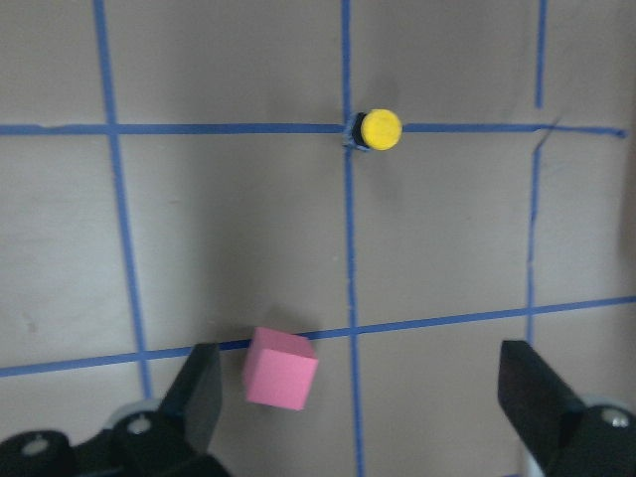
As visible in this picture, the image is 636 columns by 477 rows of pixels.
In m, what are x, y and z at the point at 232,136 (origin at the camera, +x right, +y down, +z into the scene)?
(-0.097, -0.103, 0.479)

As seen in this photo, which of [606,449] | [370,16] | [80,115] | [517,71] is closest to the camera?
[606,449]

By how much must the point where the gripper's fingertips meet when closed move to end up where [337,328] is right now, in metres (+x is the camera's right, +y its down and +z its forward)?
(0.002, 0.069, 0.389)

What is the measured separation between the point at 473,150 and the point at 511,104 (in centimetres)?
7.1

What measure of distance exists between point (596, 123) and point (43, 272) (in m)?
0.658

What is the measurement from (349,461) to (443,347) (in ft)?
0.614

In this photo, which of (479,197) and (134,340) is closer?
(134,340)

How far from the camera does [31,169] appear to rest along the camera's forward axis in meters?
0.440

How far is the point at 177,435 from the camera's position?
0.097m

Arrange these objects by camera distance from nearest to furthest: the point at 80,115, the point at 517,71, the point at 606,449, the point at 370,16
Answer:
1. the point at 606,449
2. the point at 80,115
3. the point at 370,16
4. the point at 517,71

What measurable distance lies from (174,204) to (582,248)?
516mm

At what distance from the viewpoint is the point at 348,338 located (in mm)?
554

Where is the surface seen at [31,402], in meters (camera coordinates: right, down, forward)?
(-0.307, 0.173, 0.481)

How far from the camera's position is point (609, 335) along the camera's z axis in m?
0.651

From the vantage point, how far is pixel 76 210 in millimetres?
457

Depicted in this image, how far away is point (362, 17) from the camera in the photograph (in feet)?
1.601

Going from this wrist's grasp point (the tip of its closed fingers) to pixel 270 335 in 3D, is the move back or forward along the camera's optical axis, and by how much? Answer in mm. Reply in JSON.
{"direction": "forward", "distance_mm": 349}

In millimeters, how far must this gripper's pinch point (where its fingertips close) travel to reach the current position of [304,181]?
363

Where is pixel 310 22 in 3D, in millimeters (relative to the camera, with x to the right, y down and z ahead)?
(-16, -220, 476)

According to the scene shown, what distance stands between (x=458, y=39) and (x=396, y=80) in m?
0.087

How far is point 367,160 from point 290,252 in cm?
13.4

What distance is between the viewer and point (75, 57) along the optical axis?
431 millimetres

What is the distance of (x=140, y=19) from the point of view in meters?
0.438

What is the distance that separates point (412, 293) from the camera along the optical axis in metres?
0.564

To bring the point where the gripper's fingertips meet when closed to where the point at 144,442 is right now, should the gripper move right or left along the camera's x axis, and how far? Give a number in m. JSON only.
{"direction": "left", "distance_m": 0.048}

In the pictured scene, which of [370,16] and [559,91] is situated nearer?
[370,16]

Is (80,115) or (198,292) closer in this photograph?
(80,115)
